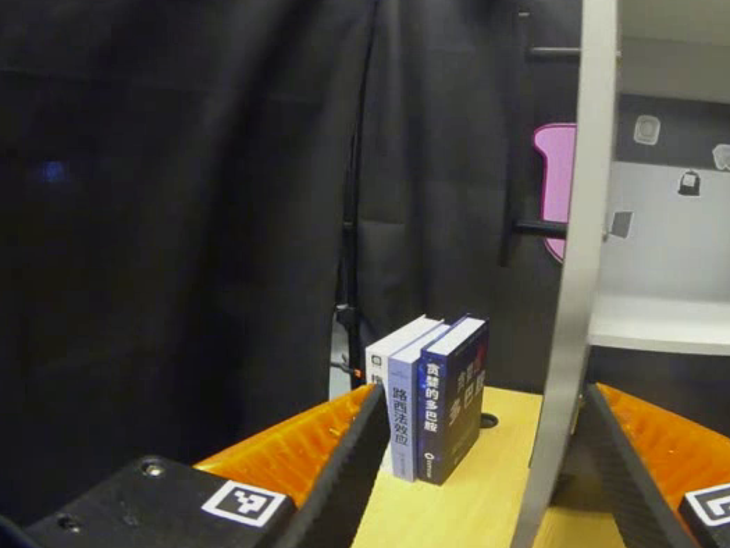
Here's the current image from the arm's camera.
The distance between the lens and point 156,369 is 61.0 centimetres.
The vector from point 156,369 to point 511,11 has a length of 87.0 centimetres.
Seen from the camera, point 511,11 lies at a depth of 60.0 centimetres.
